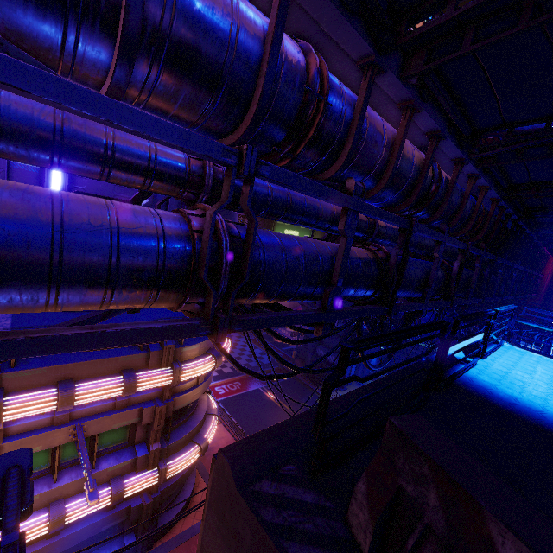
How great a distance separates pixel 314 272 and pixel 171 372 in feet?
28.2

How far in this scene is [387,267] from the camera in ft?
22.5

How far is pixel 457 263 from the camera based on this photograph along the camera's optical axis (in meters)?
10.1

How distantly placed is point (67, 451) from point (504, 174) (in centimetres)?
1867

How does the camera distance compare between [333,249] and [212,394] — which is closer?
[333,249]

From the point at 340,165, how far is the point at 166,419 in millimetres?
12947

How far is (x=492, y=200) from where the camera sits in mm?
11398

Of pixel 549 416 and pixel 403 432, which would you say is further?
pixel 549 416

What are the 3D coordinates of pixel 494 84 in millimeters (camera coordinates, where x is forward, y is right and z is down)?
(5258, 4149, -3656)

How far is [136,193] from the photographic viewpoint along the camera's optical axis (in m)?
4.48

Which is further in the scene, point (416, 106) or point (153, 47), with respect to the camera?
point (416, 106)

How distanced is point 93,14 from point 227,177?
1.79 m

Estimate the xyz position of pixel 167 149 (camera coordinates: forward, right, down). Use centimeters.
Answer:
(382, -151, -175)

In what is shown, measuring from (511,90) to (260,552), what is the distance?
802cm

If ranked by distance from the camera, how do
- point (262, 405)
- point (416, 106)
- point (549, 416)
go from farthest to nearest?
1. point (262, 405)
2. point (416, 106)
3. point (549, 416)

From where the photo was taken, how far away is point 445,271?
10312mm

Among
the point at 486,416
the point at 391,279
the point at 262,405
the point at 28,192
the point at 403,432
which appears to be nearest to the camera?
the point at 403,432

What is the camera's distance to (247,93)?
3.52m

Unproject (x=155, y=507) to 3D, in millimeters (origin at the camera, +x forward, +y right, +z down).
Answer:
(12586, -5487, 10521)

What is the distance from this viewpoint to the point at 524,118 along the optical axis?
6234mm

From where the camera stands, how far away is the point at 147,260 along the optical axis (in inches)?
125

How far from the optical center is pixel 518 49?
14.4 ft

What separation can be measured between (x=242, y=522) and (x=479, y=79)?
755cm
